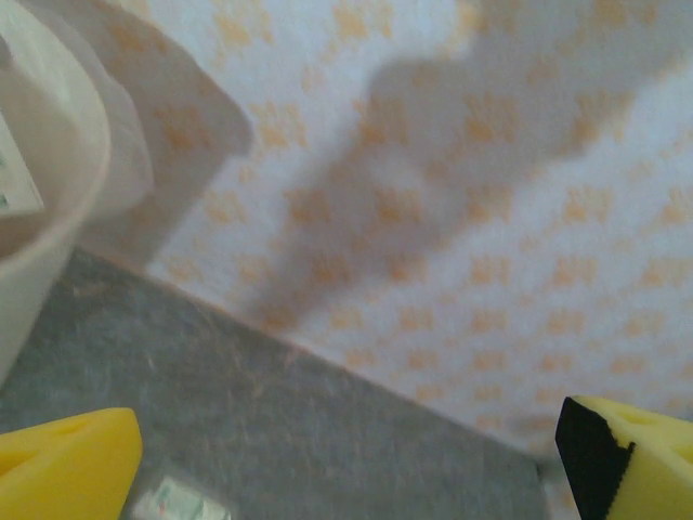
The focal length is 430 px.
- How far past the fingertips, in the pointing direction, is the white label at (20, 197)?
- 19.6 cm.
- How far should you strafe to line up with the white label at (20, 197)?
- Left: 21.6 cm.
